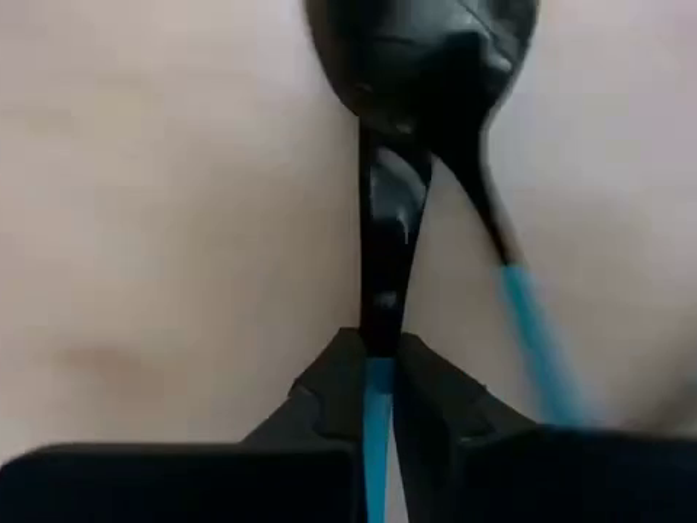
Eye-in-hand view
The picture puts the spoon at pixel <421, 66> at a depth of ninety-three millimetres.
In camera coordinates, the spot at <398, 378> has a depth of seventy-eight millimetres.
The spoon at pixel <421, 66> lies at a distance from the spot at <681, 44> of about fifty-five millimetres.
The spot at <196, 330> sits one hundred twenty-one millimetres from the camera.
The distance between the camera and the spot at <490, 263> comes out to one hundred thirteen millimetres.
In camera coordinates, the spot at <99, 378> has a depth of one hundred twenty-seven millimetres.
